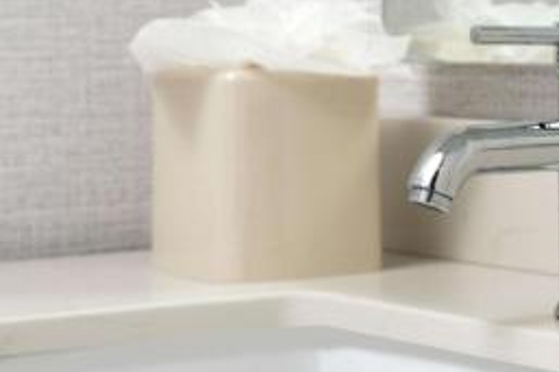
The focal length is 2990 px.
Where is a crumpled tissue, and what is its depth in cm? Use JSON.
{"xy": [272, 31], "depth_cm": 194.1}
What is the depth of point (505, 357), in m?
1.69
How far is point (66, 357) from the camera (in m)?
1.75
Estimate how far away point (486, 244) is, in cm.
198.9
